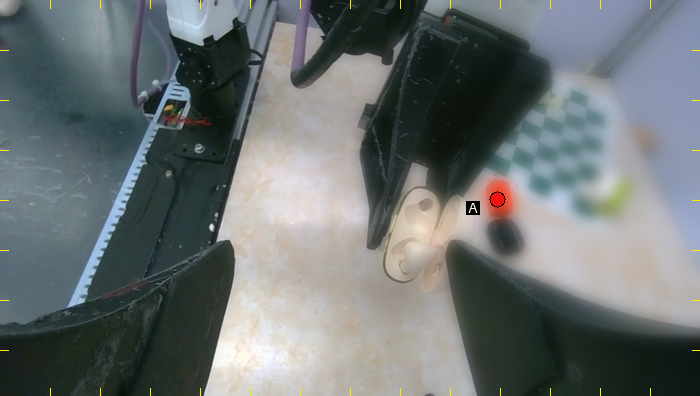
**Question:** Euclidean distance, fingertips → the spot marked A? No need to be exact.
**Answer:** 17 in

